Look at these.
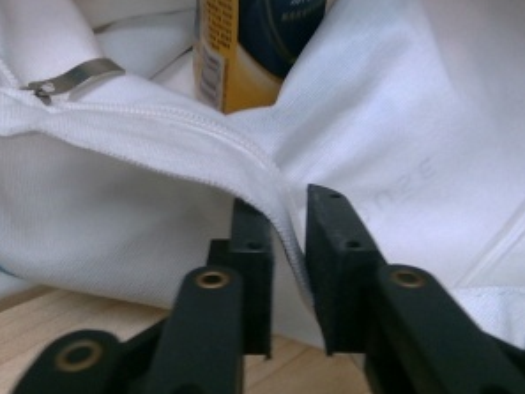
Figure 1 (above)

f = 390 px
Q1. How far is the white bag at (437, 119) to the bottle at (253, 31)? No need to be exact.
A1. Approximately 8 cm.

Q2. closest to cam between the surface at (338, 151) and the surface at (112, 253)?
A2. The surface at (112, 253), it seems.

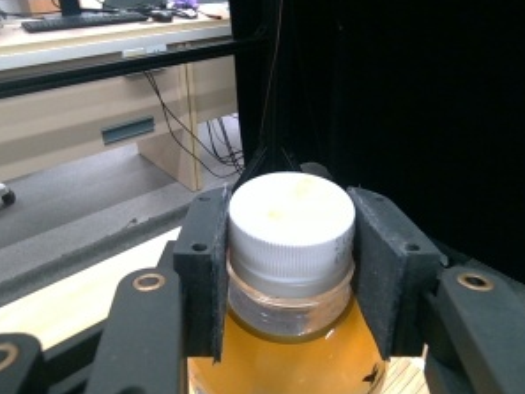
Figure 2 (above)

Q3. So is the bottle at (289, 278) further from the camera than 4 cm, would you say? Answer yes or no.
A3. Yes.

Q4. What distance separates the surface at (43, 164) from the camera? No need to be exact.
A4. The camera is 134 cm from the surface at (43, 164).

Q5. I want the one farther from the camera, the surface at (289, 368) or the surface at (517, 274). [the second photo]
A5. The surface at (517, 274).

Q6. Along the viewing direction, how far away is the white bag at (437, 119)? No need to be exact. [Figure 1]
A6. Roughly 16 cm.

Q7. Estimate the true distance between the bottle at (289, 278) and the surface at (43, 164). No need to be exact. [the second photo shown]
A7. Looks like 149 cm.

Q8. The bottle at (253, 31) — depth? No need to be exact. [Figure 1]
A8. The depth is 14 cm.

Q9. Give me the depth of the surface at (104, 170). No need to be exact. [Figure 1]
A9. Roughly 10 cm from the viewpoint.

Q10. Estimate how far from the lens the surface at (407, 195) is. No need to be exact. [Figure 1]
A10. The depth is 16 cm.

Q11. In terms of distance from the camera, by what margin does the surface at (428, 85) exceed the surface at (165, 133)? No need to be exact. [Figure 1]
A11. It's 7 cm farther away.

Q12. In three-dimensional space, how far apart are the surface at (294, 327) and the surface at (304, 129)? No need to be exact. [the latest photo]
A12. ~155 cm

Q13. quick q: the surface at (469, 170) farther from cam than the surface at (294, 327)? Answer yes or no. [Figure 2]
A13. Yes.

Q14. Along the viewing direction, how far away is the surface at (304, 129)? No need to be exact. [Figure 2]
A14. Maybe 160 cm.

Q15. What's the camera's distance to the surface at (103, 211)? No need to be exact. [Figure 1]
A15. It's about 10 cm away.

